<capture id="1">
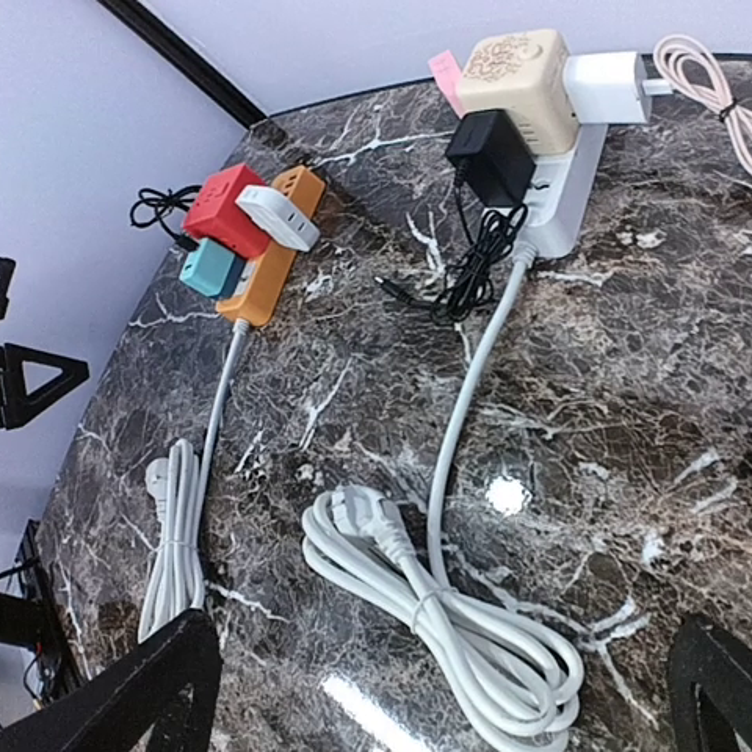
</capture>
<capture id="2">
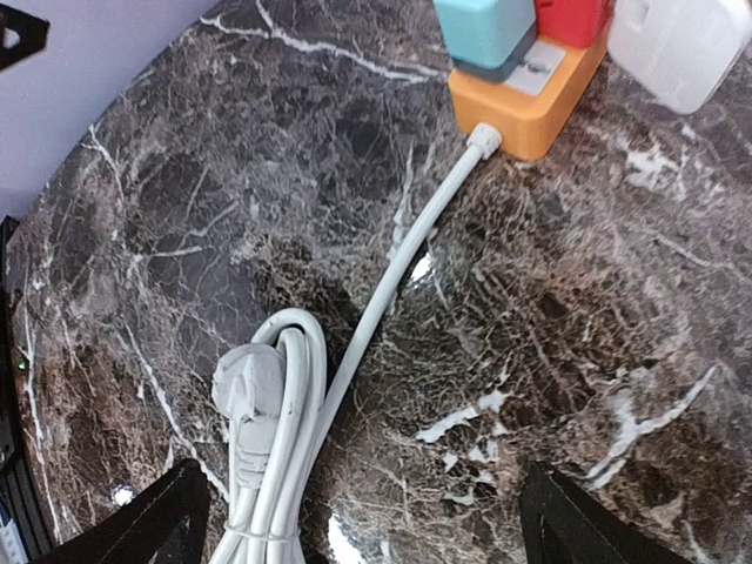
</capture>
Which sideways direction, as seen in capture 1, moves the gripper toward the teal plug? left
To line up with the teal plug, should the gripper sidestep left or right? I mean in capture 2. right
